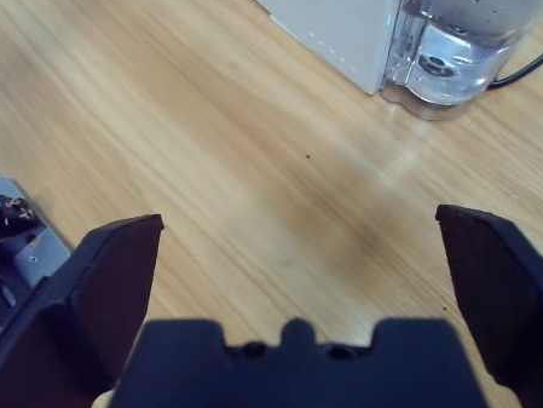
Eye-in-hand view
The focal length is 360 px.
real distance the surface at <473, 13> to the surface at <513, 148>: 13 cm
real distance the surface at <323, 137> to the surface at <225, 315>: 17 cm
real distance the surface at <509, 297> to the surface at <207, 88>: 31 cm
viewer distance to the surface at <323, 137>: 31 cm
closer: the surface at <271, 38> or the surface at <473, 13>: The surface at <473, 13>
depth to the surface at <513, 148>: 28 cm
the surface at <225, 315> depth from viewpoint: 28 cm
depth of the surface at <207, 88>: 34 cm
